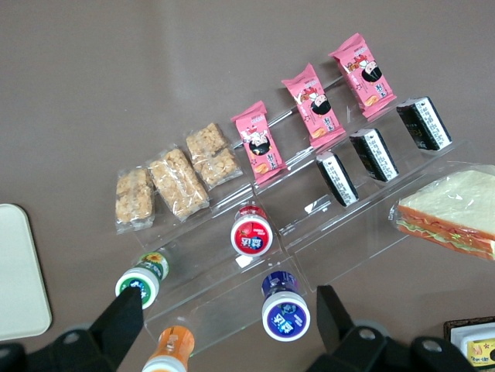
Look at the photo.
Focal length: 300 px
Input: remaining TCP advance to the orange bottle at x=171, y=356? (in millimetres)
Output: around 190 mm
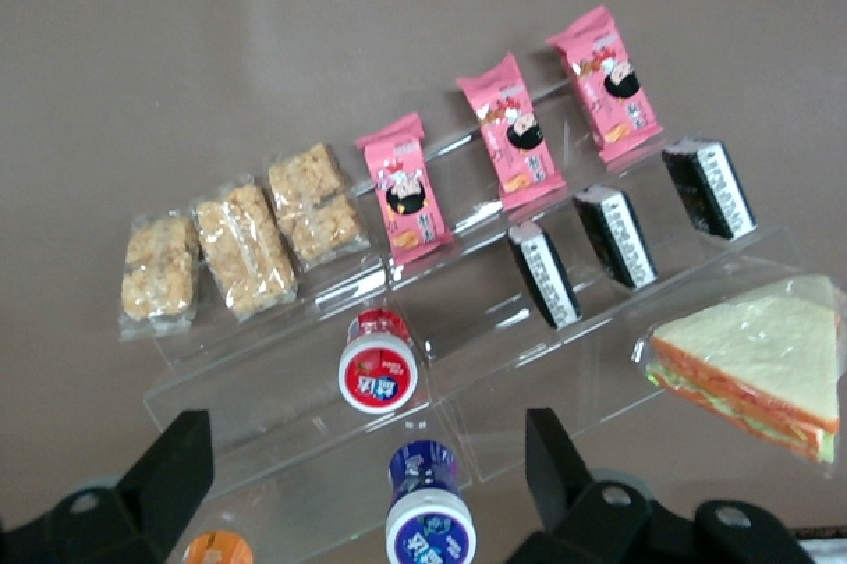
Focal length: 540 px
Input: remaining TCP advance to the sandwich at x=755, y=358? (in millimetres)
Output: around 178 mm
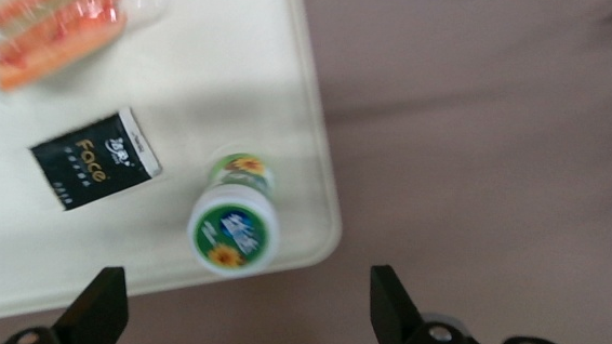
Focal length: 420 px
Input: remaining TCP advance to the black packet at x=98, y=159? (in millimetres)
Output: around 141 mm
